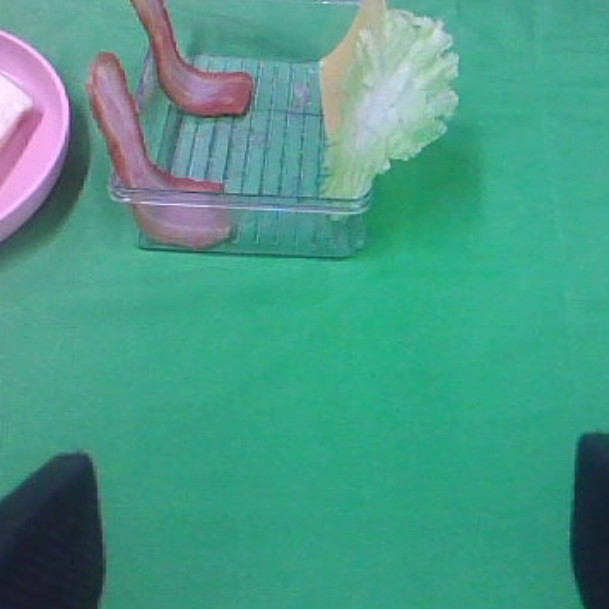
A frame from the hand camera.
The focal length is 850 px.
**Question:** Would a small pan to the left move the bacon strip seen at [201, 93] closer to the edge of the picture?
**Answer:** No

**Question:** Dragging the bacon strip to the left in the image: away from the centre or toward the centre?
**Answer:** Away from the centre

